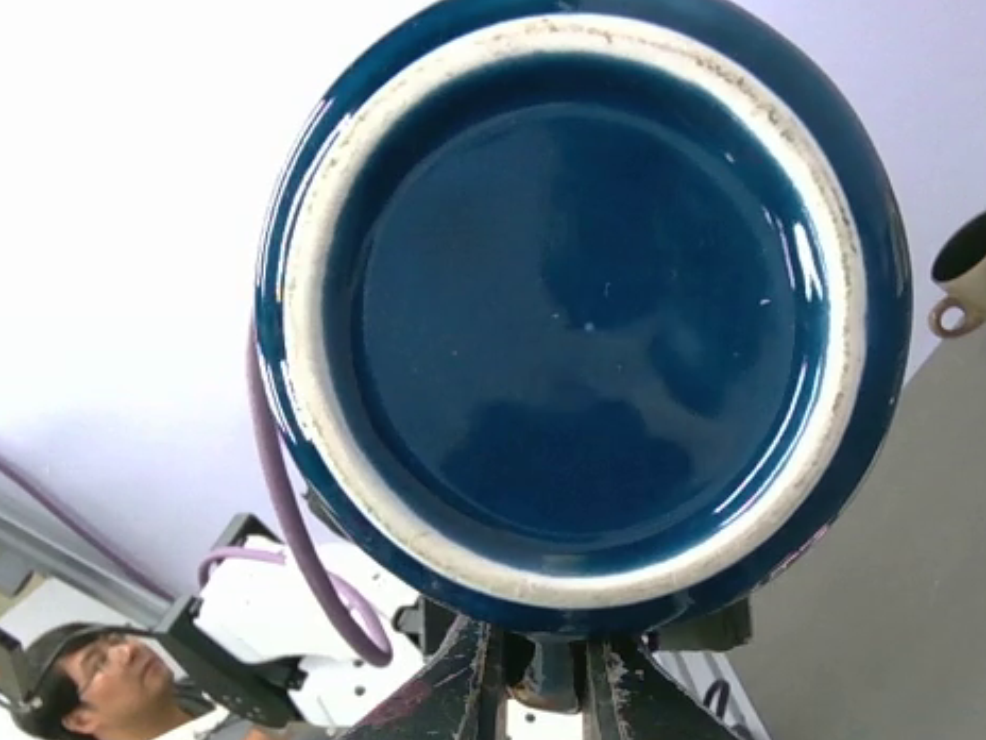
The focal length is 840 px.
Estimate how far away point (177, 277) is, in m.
0.680
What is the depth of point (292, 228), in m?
0.094
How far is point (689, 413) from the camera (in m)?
0.104
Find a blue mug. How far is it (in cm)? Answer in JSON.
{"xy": [583, 294], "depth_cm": 10.1}
